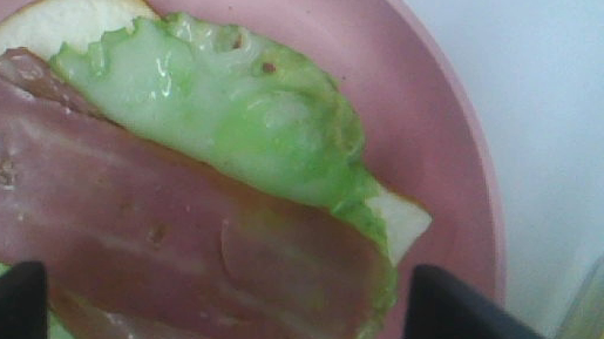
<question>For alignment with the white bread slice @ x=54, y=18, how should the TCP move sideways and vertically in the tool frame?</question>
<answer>1.8in to the left; 2.0in up</answer>
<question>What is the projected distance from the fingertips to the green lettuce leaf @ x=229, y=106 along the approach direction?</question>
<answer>2.2in</answer>
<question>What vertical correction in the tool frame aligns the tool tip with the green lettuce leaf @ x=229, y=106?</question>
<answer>1.1in up</answer>
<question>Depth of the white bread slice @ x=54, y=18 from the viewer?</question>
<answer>6.2in</answer>
